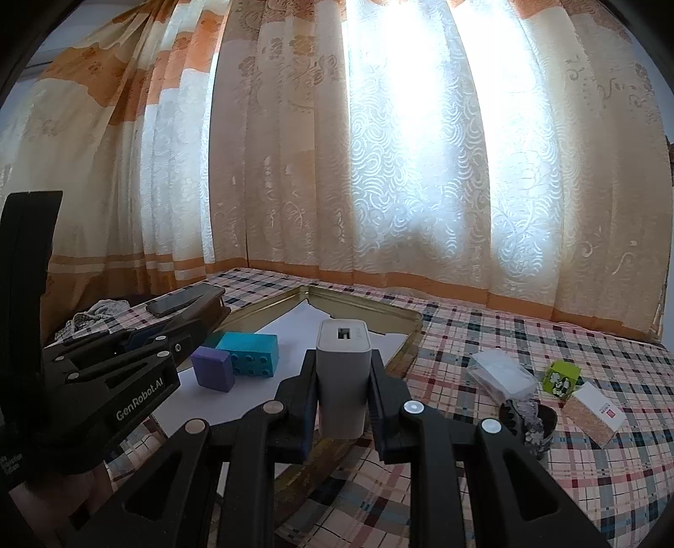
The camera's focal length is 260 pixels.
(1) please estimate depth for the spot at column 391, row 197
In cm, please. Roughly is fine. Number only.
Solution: 47
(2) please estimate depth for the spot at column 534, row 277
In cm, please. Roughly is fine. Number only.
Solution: 37
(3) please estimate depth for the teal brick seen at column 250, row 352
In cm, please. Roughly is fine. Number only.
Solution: 25
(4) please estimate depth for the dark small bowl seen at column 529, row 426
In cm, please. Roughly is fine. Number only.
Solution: 15
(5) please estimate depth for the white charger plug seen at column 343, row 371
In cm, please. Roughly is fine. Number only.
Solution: 10
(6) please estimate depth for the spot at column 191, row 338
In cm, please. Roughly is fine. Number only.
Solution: 15
